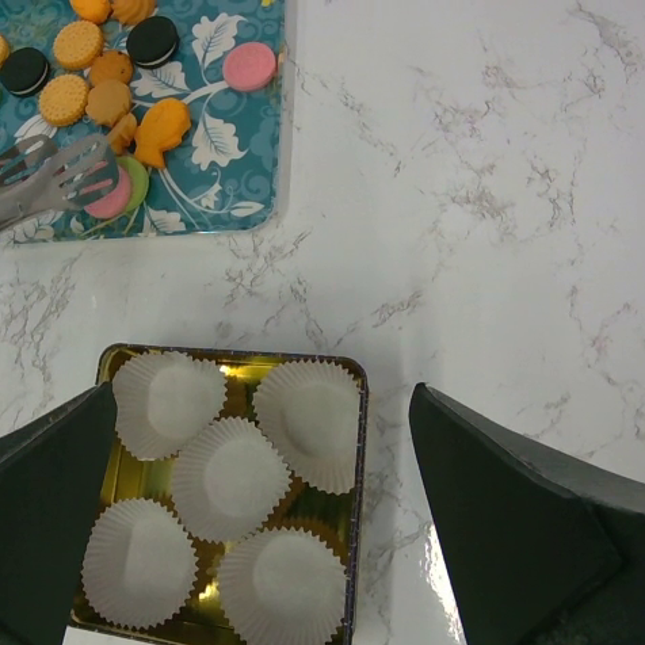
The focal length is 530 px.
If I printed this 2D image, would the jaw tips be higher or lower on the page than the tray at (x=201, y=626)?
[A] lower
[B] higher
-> B
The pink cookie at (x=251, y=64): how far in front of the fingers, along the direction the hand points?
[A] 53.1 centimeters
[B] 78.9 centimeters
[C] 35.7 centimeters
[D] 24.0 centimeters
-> C
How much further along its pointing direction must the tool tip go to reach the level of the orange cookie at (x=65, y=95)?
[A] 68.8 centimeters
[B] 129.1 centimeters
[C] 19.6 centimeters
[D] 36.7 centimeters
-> D
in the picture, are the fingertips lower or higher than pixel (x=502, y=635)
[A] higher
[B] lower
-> A
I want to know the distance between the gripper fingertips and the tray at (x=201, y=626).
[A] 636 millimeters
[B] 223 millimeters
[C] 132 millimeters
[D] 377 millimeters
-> B
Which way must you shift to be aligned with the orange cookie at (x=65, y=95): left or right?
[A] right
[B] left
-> B
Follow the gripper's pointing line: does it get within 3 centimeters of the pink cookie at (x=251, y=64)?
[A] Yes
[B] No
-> B
